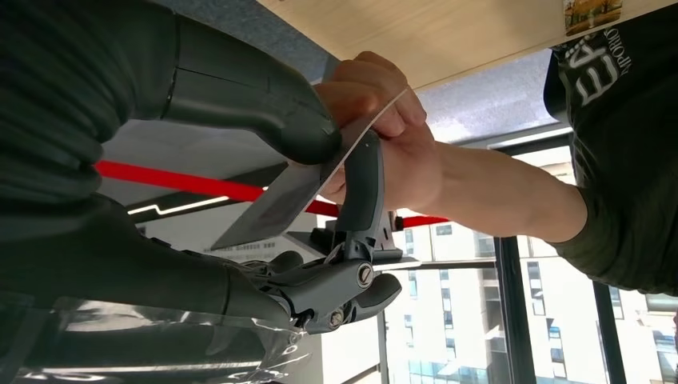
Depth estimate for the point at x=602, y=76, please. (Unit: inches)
24.4 inches from the camera.
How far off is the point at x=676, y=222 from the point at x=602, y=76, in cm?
Somewhere around 30.2 centimetres.
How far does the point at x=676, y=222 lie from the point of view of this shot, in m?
I'd estimate 0.454 metres.
